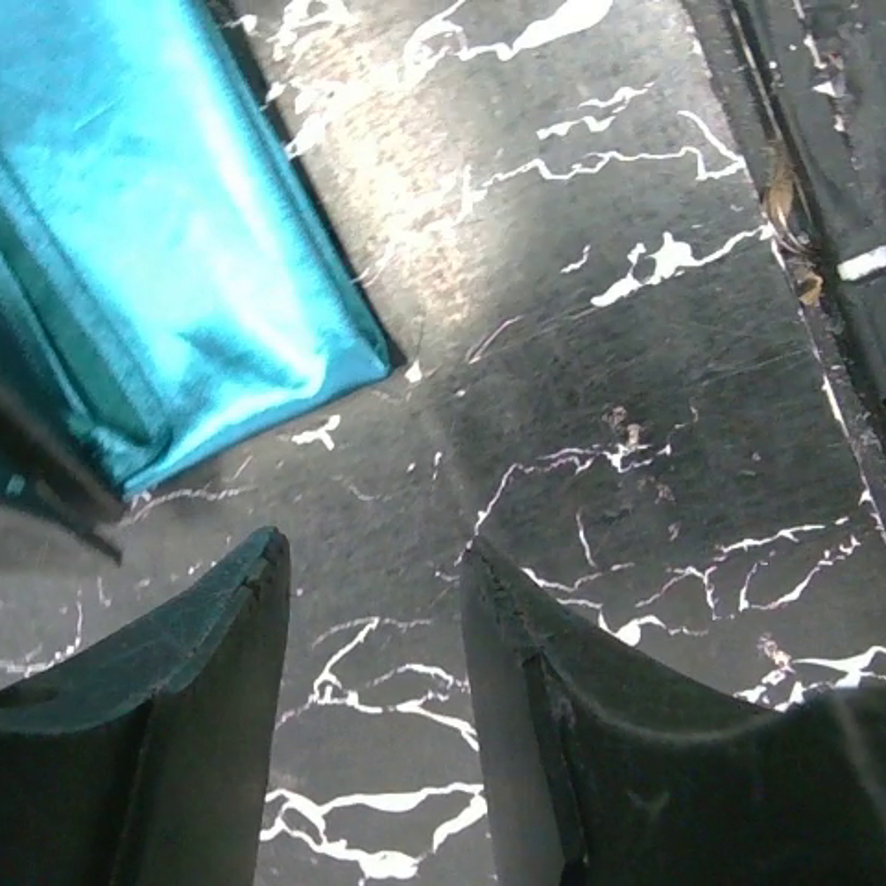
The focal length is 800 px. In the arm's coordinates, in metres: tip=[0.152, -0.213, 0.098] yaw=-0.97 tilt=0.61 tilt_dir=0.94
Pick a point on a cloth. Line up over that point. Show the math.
Cloth: at (43, 130)
Spot straight below the gripper: (442, 426)
Gap right in the picture ~ -0.117 m
Gap up in the picture ~ 0.081 m
Picture right, in the arm's axes = (cos(yaw), sin(yaw)) = (cos(-0.97), sin(-0.97)) = (0.565, -0.825)
Picture up, in the arm's axes = (-sin(yaw), cos(yaw)) = (0.825, 0.565)
Move = gap right * picture right + gap up * picture up = -0.117 * (0.565, -0.825) + 0.081 * (0.825, 0.565) = (0.001, 0.142) m
Target = tip + move = (0.152, -0.213) + (0.001, 0.142) = (0.153, -0.071) m
Length of the move = sqrt(0.001**2 + 0.142**2) = 0.142 m
Lined up before moving (within 0.02 m)? 0.142 >= 0.02, so no
